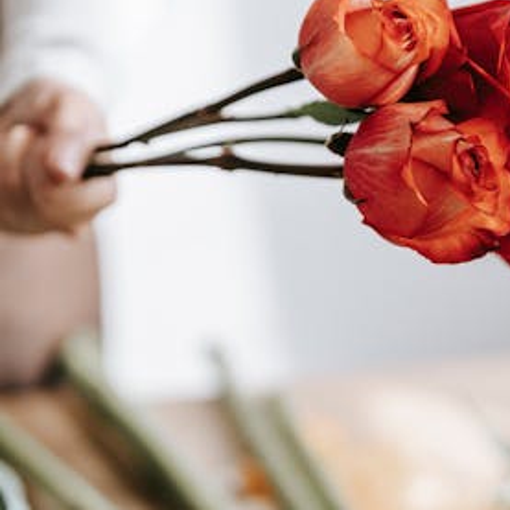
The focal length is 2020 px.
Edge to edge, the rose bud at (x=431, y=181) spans 2.4 inches.
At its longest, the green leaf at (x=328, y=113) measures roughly 1.3 inches.
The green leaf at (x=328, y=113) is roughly 0.4 inches across.
